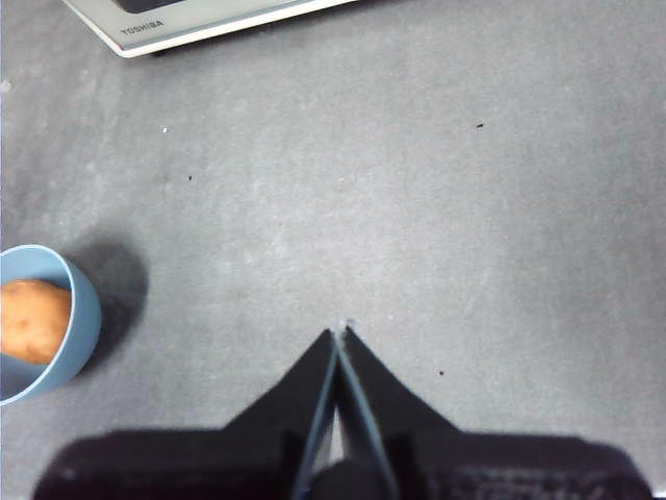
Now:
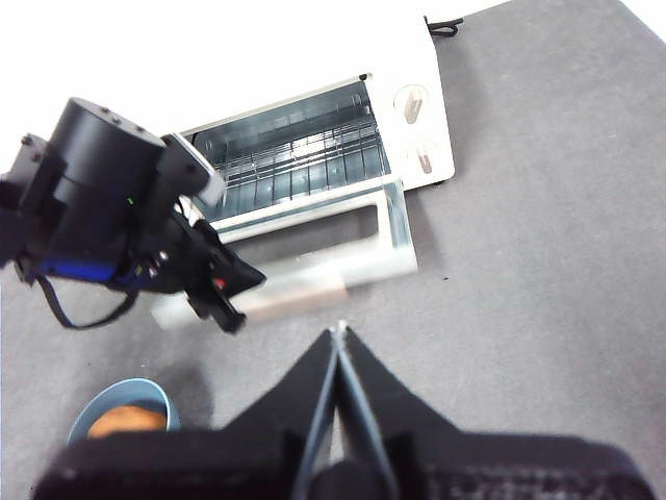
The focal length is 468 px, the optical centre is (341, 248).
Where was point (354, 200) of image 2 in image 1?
out of view
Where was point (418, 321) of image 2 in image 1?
[432, 187]
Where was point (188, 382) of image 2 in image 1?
[116, 250]
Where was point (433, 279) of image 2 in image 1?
[460, 126]
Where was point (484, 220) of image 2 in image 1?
[549, 35]
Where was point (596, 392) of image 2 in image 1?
out of view
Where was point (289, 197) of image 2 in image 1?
out of view
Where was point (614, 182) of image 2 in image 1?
out of view
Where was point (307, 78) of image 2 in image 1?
out of view
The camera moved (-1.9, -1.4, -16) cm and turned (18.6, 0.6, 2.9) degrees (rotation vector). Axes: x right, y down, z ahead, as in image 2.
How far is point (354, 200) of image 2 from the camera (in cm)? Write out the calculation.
In image 1: out of view, so can't triangulate
Estimated depth ≈ 59.9 cm
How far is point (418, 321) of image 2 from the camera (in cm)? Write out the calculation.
In image 1: (432, 187)
Lens distortion: small
Without the rotation = (432, 187) rotated by (-18.6, -0.6, -2.9) degrees = (428, 336)
Parallax in y = 336 - 321 = 15 px
Pixels from centre = 336 - 248 = 88 px
Depth = (focal length * move down - pixels from centre * move ahead) / parallax = (468 * (-1.4) - 88 * (-16)) / 15 = (-655.2 - (-1408)) / 15 = 752.8 / 15 = 50.2 cm
